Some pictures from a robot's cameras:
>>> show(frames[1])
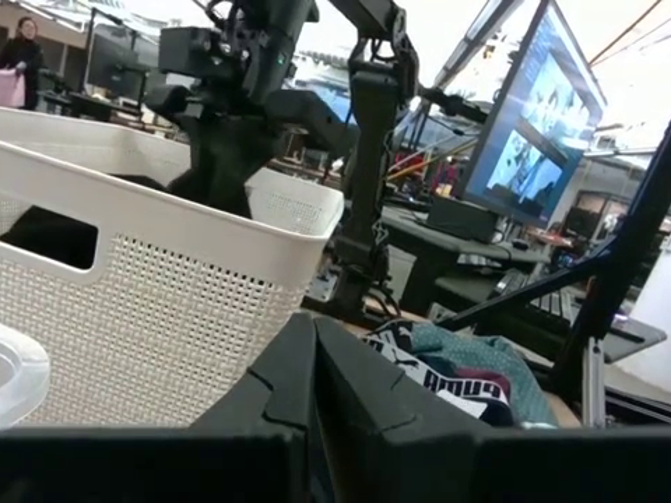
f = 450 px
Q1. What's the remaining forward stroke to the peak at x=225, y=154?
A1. 27.8 centimeters.

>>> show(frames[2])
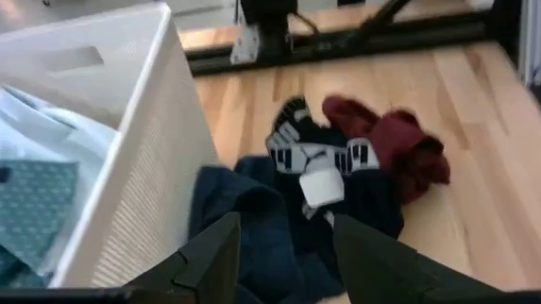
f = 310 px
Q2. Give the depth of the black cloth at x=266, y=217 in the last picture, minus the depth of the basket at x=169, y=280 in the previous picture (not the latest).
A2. 10.4 centimeters.

